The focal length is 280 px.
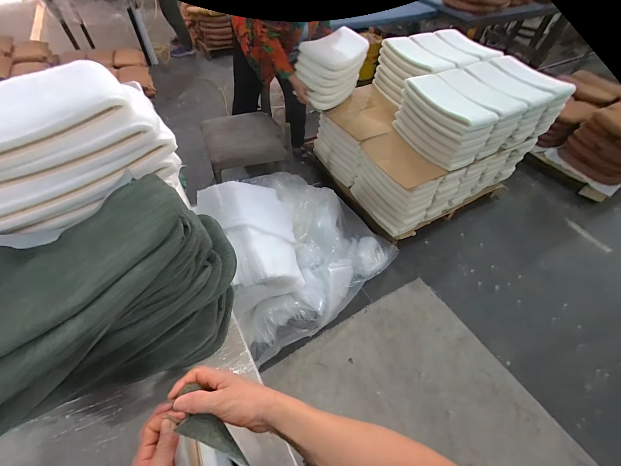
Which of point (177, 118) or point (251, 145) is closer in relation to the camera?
point (251, 145)

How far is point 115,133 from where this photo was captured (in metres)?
0.576

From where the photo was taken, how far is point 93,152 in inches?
22.62

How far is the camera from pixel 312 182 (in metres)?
2.145

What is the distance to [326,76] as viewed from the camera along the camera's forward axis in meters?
1.444

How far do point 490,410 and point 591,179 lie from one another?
1.713 meters

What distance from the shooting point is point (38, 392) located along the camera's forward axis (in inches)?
16.37

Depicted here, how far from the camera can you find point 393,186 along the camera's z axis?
147.0 centimetres

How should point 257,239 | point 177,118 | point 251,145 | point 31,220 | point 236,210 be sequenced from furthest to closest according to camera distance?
1. point 177,118
2. point 251,145
3. point 236,210
4. point 257,239
5. point 31,220

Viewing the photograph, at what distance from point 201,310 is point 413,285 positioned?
48.78 inches

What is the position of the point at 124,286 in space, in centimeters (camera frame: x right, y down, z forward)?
(-29.6, 8.6, 44.4)

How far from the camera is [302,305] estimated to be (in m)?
1.293

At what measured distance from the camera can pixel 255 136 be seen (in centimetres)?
162.2

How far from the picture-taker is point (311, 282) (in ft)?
4.448

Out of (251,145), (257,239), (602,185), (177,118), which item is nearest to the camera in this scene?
(257,239)

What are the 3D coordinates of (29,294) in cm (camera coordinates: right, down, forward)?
(-47.5, 10.4, 47.0)

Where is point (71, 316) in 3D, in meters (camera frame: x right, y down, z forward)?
(-0.369, 0.128, 0.429)

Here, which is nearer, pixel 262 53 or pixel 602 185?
pixel 262 53

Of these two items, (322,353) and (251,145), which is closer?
(322,353)

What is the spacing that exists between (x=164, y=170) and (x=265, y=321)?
802 millimetres

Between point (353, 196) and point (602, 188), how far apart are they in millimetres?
1644

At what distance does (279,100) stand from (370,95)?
1229mm

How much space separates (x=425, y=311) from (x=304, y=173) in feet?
4.235
